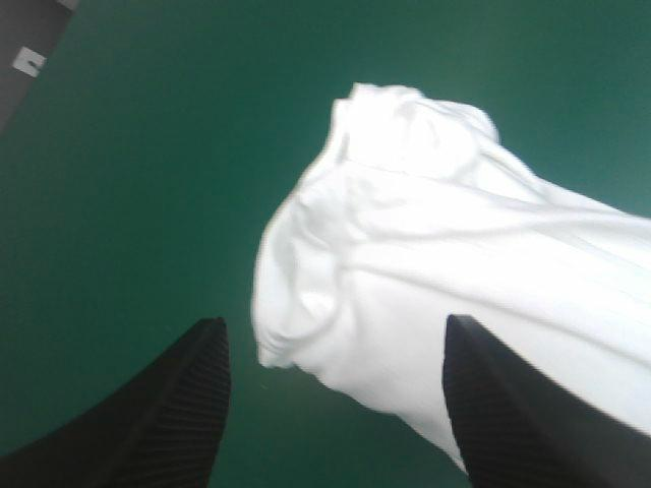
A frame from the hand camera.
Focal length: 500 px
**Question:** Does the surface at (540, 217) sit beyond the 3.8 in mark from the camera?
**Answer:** Yes

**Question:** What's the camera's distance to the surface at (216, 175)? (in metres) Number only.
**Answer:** 0.362

